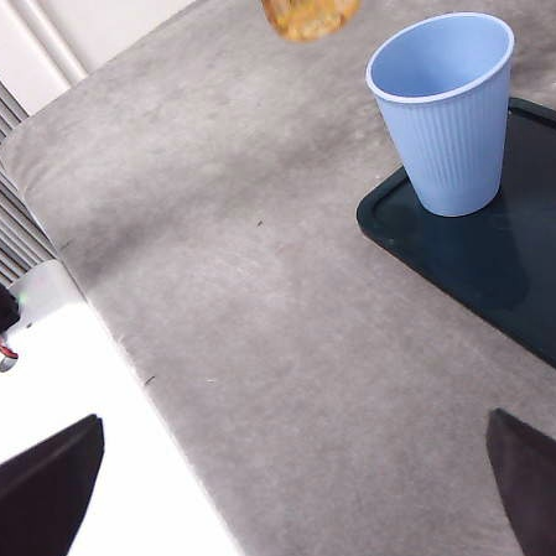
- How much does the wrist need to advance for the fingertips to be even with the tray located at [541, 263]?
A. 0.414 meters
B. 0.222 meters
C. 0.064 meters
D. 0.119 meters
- B
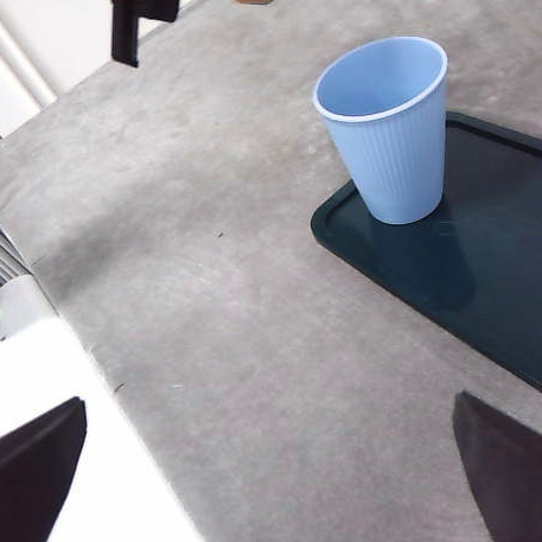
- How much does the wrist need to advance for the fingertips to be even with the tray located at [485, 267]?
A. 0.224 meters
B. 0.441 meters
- A
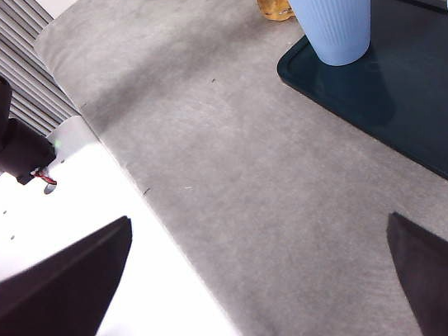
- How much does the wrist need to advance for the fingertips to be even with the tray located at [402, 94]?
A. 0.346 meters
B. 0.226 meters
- B
